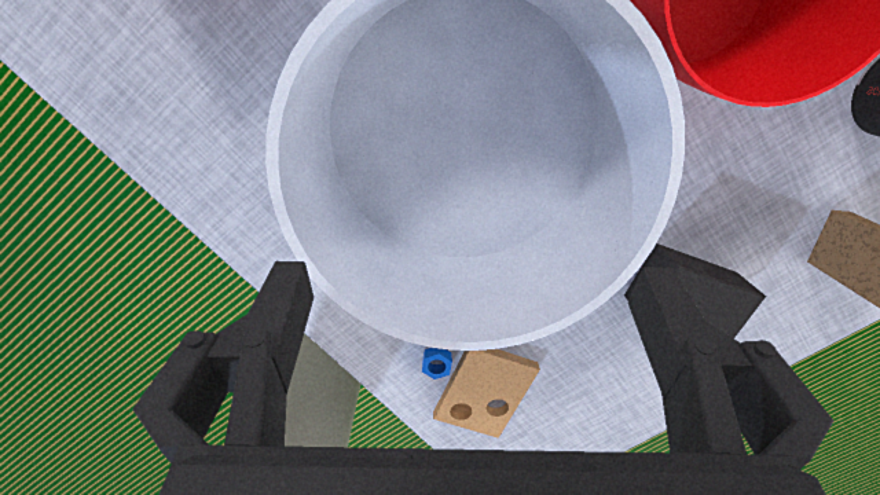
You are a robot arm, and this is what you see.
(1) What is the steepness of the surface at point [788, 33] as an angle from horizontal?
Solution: approx. 83°
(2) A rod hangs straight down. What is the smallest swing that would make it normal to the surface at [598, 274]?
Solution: approx. 90°
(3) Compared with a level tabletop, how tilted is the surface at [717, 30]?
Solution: approx. 0°
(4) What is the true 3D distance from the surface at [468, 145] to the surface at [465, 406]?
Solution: approx. 8 inches
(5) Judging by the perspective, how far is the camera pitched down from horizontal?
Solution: approx. 65°
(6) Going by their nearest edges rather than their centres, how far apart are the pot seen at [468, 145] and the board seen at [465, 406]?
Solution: approx. 2 inches
